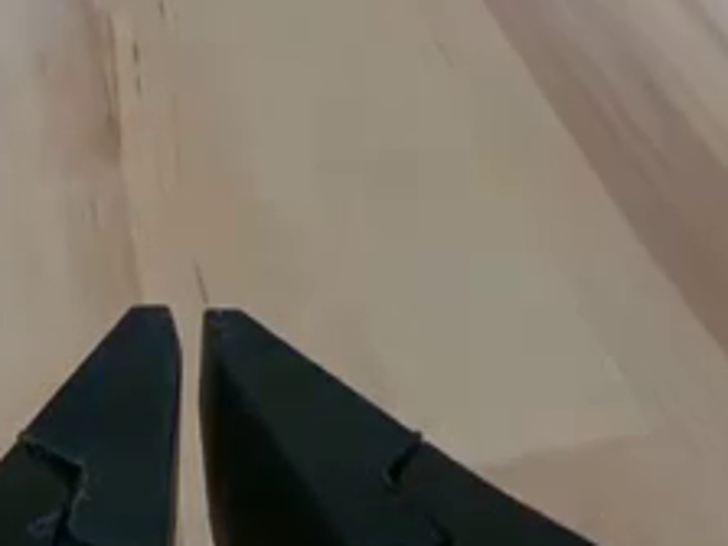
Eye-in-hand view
What depth would a depth sensor at the camera report for the surface at [582, 34] in centimeters?
Answer:
31.0 cm
How much deeper does the surface at [155, 83] sit in the image than the surface at [602, 312] in centimeters?
Answer:
5.2 cm
Distance, the surface at [53, 112] to the surface at [295, 194] in centimeters?
Answer:
7.8 cm
Tell me if the surface at [377, 521] is beyond 3.1 cm from the camera. Reply YES or NO.
Answer:
YES
How far is the surface at [602, 312] to the surface at [155, 83] in centimeters?
Answer:
13.5 cm
Camera distance of the surface at [53, 112] in centimeters?
Answer:
29.1 cm
Give the depth of the surface at [461, 47] relative to the camera. I need it in centimeters.
Answer:
30.7 cm
Find the distance between the surface at [295, 194] and the camera. I need it in centimeters.
Answer:
27.0 cm
